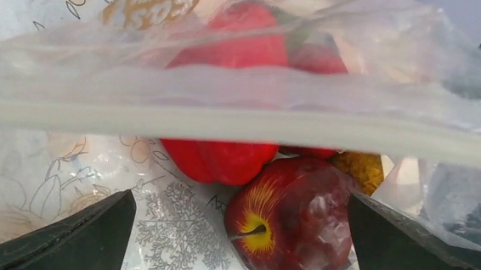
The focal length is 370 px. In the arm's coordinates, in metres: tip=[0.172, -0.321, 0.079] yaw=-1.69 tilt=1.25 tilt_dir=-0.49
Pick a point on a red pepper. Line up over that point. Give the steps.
Red pepper: pixel (220, 160)
Where the gripper would land: (143, 209)
Offset right in the picture ≈ 0.018 m
Offset up in the picture ≈ 0.024 m
Picture right, in the arm's axes = (cos(yaw), sin(yaw)) = (cos(-1.69), sin(-1.69)) = (-0.119, -0.993)
Picture up, in the arm's axes = (-sin(yaw), cos(yaw)) = (0.993, -0.119)
Move = offset right × picture right + offset up × picture up = 0.018 × (-0.119, -0.993) + 0.024 × (0.993, -0.119) = (0.022, -0.021) m
New position = tip + move = (0.172, -0.321) + (0.022, -0.021) = (0.194, -0.342) m
Length of the move = √(0.022² + (-0.021)²) = 0.030 m
Already lined up (within 0.02 m)? 0.030 ≥ 0.02, so no
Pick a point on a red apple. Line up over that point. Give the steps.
Red apple: pixel (291, 220)
Where the gripper would land: (143, 209)
Offset right in the picture ≈ 0.050 m
Offset up in the picture ≈ -0.006 m
Picture right, in the arm's axes = (cos(yaw), sin(yaw)) = (cos(-1.69), sin(-1.69)) = (-0.119, -0.993)
Picture up, in the arm's axes = (-sin(yaw), cos(yaw)) = (0.993, -0.119)
Move = offset right × picture right + offset up × picture up = 0.050 × (-0.119, -0.993) + (-0.006) × (0.993, -0.119) = (-0.012, -0.049) m
New position = tip + move = (0.172, -0.321) + (-0.012, -0.049) = (0.160, -0.370) m
Length of the move = √((-0.012)² + (-0.049)²) = 0.050 m
Already lined up (within 0.02 m)? 0.050 ≥ 0.02, so no
